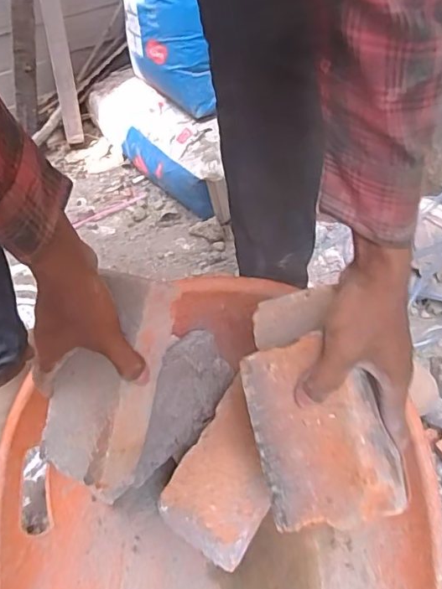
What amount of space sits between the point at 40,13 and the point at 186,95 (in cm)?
37.8

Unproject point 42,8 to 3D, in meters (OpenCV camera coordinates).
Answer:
(-0.365, -0.584, 1.008)

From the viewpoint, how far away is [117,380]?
0.45 m

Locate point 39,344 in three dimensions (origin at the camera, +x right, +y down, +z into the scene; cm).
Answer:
(-15.5, 4.2, 44.2)

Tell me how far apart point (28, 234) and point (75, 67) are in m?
0.84

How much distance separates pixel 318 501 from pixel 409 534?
0.648 ft

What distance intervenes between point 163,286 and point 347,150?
7.97 inches

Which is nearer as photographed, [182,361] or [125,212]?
[182,361]

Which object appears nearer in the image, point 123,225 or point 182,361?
point 182,361

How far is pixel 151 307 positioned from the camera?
1.477ft

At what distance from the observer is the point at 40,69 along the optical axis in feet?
3.39

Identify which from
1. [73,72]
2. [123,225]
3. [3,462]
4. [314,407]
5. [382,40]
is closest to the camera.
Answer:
[382,40]

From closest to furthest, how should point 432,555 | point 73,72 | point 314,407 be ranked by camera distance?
point 314,407
point 432,555
point 73,72

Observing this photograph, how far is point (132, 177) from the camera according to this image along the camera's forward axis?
106.0 centimetres

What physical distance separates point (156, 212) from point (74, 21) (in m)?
0.45

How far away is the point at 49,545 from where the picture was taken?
569 millimetres

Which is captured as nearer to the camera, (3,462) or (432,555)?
(432,555)

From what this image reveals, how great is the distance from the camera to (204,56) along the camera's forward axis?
0.86 meters

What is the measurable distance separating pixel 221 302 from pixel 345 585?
323 millimetres

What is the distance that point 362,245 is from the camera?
1.209 feet

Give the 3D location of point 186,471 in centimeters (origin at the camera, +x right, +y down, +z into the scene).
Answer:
(-3.4, 17.3, 51.9)

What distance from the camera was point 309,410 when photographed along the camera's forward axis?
0.40 meters

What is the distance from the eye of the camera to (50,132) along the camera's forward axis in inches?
41.84
